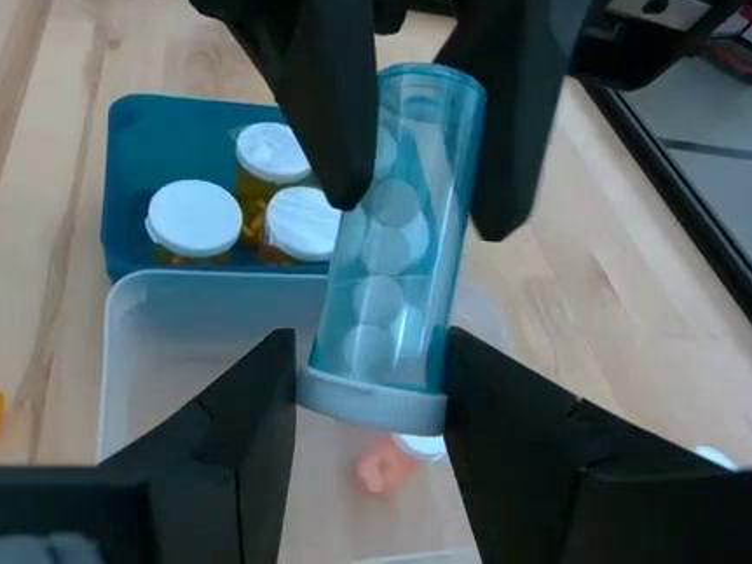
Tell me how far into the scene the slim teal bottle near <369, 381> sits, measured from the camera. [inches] Around 3.5 in.
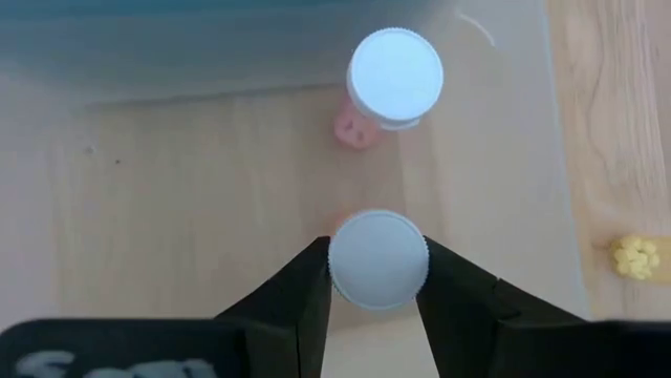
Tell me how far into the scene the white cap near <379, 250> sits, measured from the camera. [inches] Around 3.4 in.
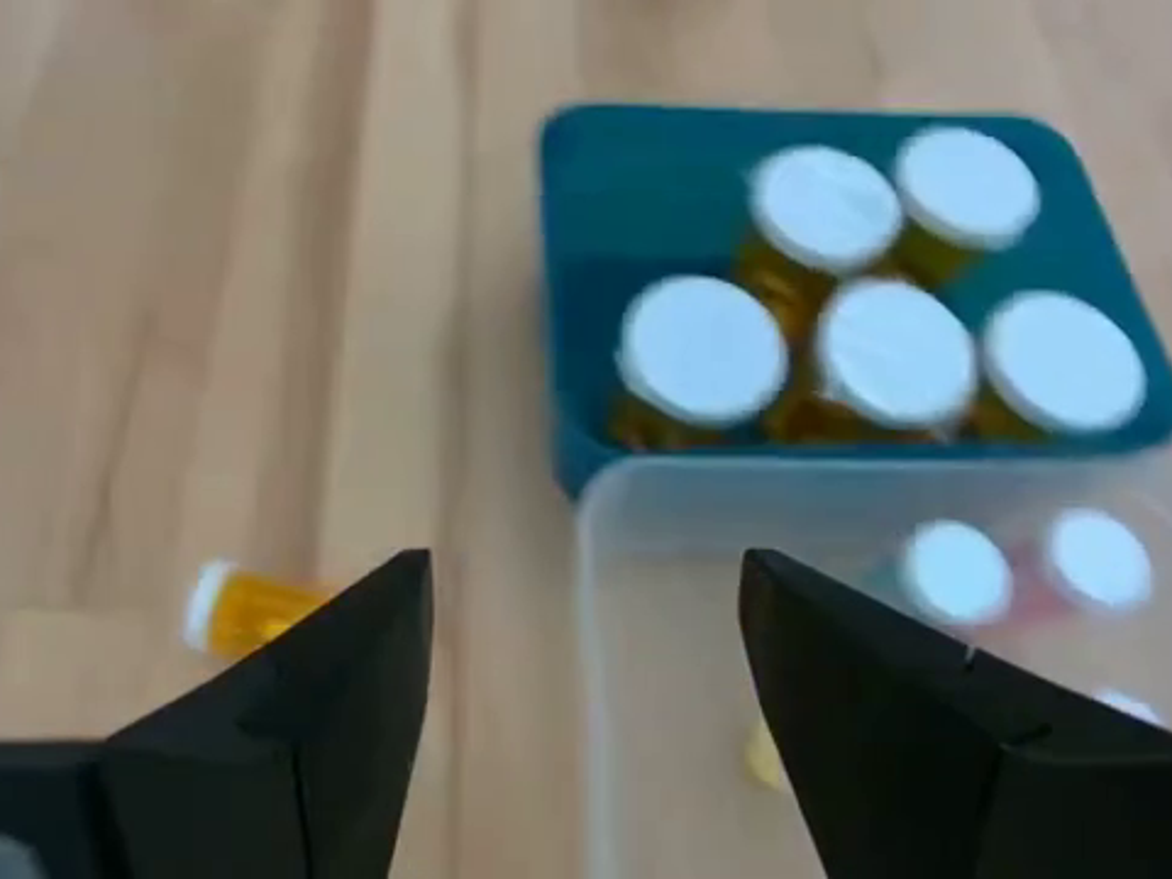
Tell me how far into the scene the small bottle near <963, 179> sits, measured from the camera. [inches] Around 9.9 in.
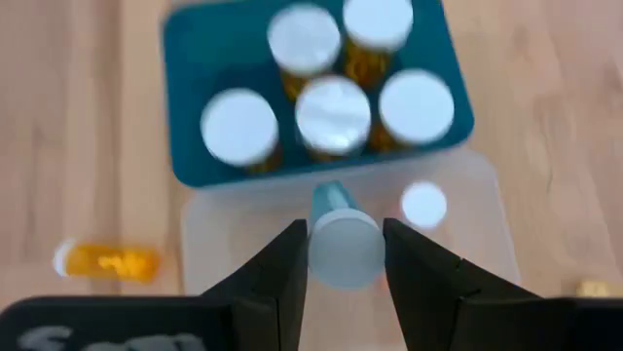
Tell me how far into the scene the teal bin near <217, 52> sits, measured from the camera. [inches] Around 9.7 in.
